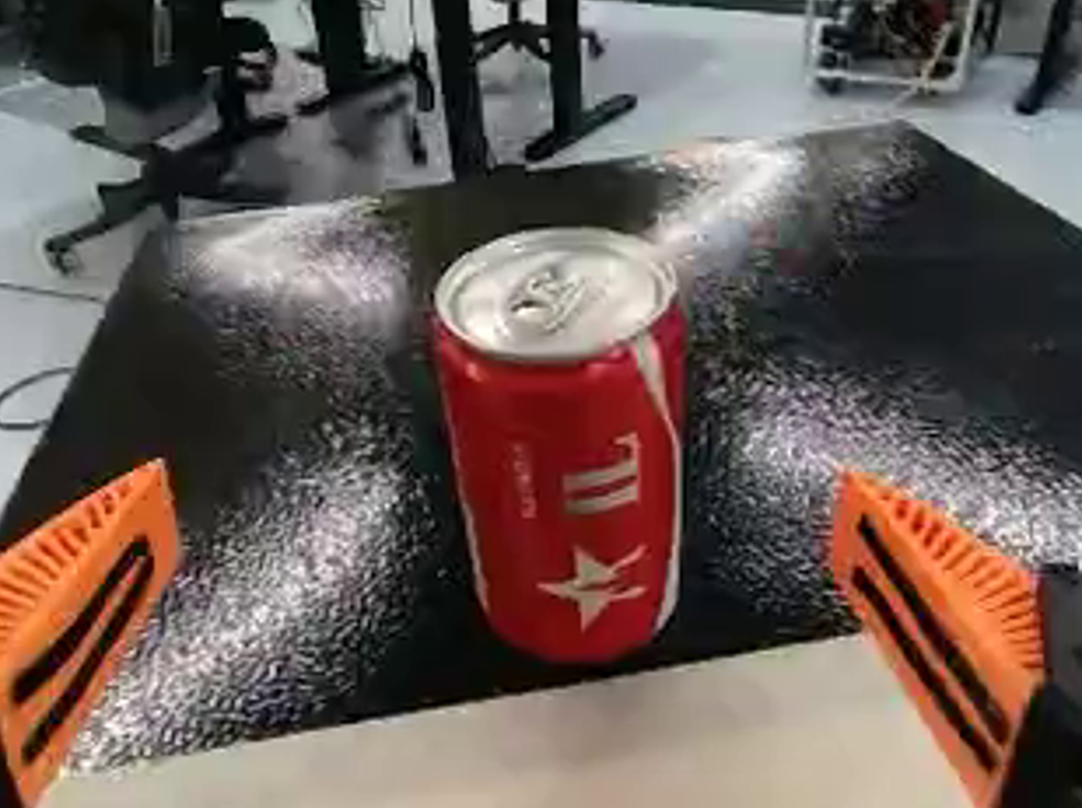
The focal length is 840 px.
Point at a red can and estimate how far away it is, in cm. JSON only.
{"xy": [558, 320], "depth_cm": 18.3}
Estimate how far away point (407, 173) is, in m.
2.66
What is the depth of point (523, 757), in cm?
20.8
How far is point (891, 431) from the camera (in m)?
0.30
